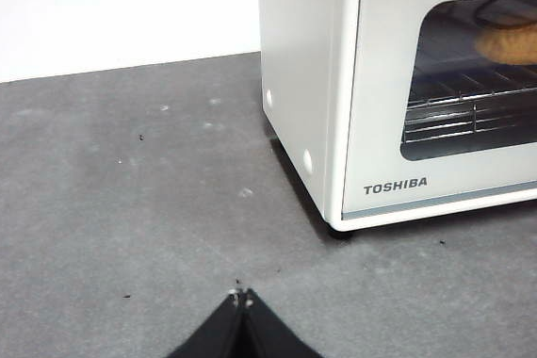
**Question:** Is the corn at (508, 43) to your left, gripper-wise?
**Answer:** no

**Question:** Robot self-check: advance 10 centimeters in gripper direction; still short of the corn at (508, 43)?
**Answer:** yes

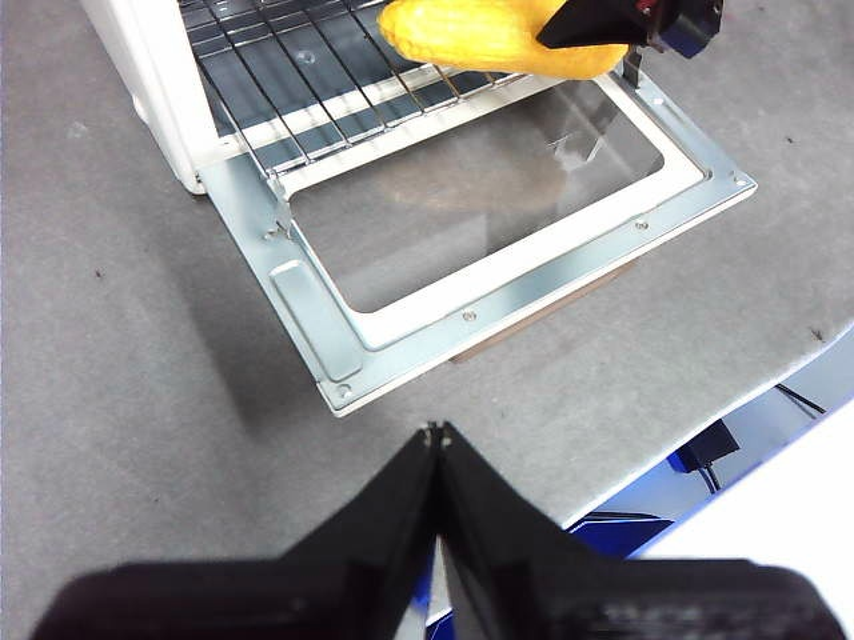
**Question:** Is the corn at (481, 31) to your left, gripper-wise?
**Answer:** no

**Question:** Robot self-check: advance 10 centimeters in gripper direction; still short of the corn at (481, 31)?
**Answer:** yes

